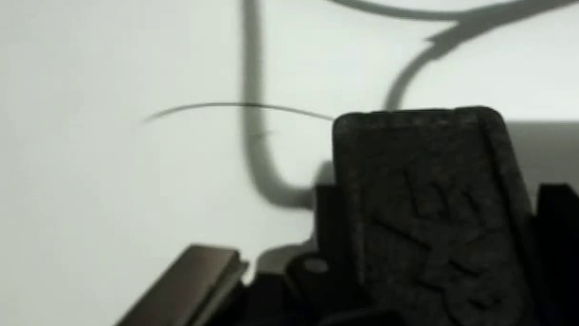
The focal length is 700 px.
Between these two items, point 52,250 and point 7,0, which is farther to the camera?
point 7,0

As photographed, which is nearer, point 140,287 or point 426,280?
point 426,280

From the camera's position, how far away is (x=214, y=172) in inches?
8.99

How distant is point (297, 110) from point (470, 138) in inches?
3.93

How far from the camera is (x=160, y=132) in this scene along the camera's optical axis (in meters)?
0.244

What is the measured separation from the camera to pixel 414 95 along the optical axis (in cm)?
26.8

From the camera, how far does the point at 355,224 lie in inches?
5.89

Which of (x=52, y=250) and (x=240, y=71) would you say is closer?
(x=52, y=250)

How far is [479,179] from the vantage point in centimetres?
15.8

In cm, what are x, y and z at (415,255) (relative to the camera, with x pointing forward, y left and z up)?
(14.5, -2.7, -1.9)

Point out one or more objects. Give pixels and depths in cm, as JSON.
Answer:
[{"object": "black rectangular block", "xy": [441, 256], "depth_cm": 14.4}]

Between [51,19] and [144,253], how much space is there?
15.2 centimetres

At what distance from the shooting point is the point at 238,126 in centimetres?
24.8

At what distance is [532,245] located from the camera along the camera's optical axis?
14.4 centimetres

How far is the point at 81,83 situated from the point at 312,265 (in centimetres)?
17.2

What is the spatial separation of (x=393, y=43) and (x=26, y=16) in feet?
0.525

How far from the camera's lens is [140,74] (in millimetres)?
274

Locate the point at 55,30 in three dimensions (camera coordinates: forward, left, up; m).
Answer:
(0.300, 0.099, 0.056)
